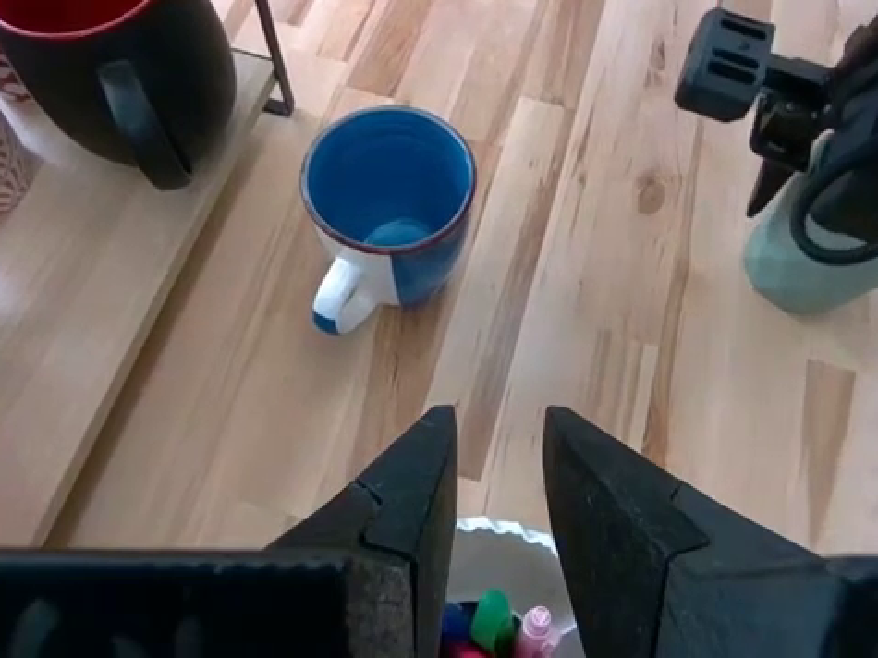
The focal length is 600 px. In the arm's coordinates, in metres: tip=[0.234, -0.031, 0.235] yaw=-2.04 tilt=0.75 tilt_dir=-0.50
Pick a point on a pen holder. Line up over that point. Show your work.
Pen holder: pixel (505, 559)
Going straight down, the gripper lands at: (459, 535)
Offset right in the picture ≈ 0.013 m
Offset up in the picture ≈ -0.017 m
Picture right, in the arm's axes = (cos(yaw), sin(yaw)) = (cos(-2.04), sin(-2.04)) = (-0.452, -0.892)
Picture up, in the arm's axes = (-sin(yaw), cos(yaw)) = (0.892, -0.452)
Move = offset right × picture right + offset up × picture up = 0.013 × (-0.452, -0.892) + (-0.017) × (0.892, -0.452) = (-0.021, -0.004) m
Target = tip + move = (0.234, -0.031) + (-0.021, -0.004) = (0.213, -0.035) m
Length of the move = √((-0.021)² + (-0.004)²) = 0.021 m
Lined up before the move (within 0.02 m)? 0.021 ≥ 0.02, so no
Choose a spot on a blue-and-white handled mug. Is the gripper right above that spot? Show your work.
Blue-and-white handled mug: pixel (389, 174)
Going straight down, the gripper lands at: (459, 535)
Offset right in the picture ≈ -0.043 m
Offset up in the picture ≈ 0.195 m
Picture right, in the arm's axes = (cos(yaw), sin(yaw)) = (cos(-2.04), sin(-2.04)) = (-0.452, -0.892)
Picture up, in the arm's axes = (-sin(yaw), cos(yaw)) = (0.892, -0.452)
Move = offset right × picture right + offset up × picture up = -0.043 × (-0.452, -0.892) + 0.195 × (0.892, -0.452) = (0.193, -0.050) m
Target = tip + move = (0.234, -0.031) + (0.193, -0.050) = (0.427, -0.081) m
Length of the move = √(0.193² + (-0.050)²) = 0.199 m
Lined up (within 0.02 m)? 0.199 ≥ 0.02, so no
